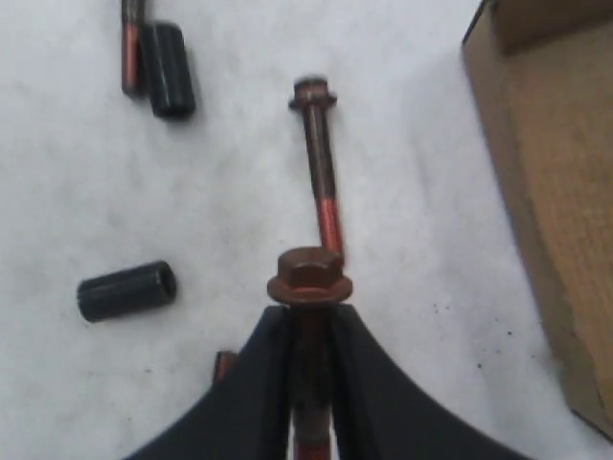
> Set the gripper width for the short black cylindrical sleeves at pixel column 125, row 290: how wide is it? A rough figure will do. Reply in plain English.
It's about 2cm across.
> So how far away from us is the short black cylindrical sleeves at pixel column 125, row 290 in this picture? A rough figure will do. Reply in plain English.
Roughly 19cm from the viewpoint.
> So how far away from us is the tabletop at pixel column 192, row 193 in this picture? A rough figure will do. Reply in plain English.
20cm.
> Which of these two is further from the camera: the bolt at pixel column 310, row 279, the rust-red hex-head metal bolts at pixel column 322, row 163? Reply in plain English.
The rust-red hex-head metal bolts is further.
